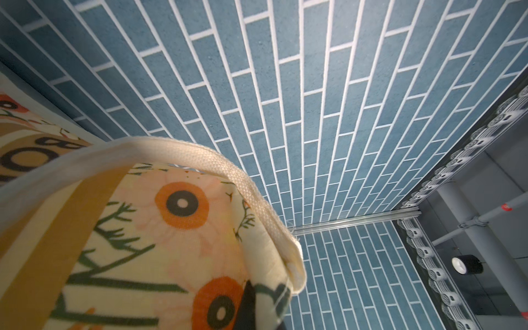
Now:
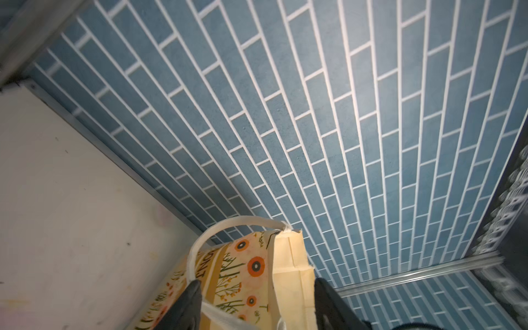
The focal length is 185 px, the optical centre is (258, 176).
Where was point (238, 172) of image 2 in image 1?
[155, 50]
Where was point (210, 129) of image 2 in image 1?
out of view
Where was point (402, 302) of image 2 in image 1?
[333, 244]
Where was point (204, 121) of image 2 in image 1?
out of view
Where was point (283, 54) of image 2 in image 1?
out of view
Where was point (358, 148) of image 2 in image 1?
[348, 51]
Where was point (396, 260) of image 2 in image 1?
[339, 207]
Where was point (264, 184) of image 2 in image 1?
[202, 85]
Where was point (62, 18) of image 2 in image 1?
out of view
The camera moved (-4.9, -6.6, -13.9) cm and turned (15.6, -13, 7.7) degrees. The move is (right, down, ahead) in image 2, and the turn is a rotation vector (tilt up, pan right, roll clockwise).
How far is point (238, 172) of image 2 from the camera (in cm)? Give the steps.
Match in image 1: (155, 50)
Lens distortion: small, but non-square pixels can throw off triangulation
Depth: about 47.3 cm
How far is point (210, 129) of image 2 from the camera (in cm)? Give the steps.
Match in image 1: out of view, so can't triangulate
Depth: about 40.2 cm
